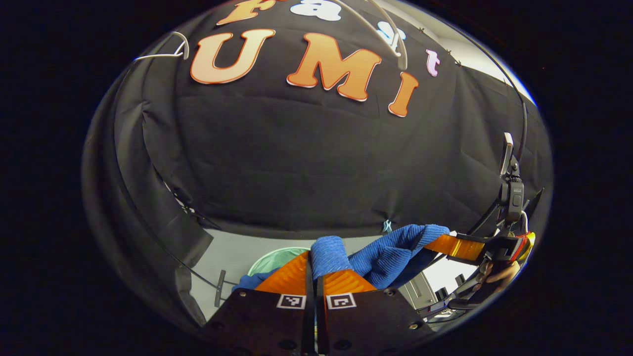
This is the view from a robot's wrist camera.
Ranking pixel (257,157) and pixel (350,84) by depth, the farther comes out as pixel (257,157).
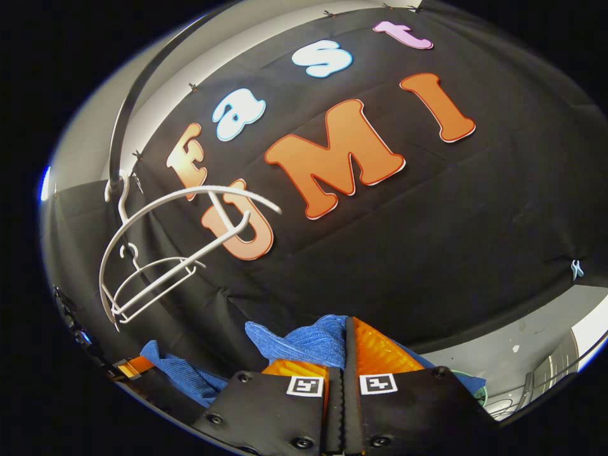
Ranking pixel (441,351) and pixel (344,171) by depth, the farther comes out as pixel (441,351).
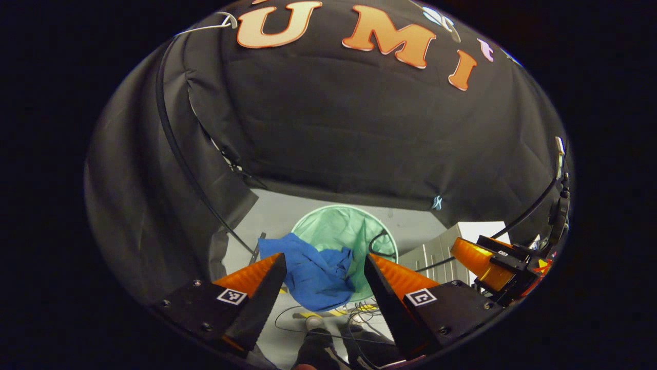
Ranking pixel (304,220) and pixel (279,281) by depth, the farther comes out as pixel (304,220).
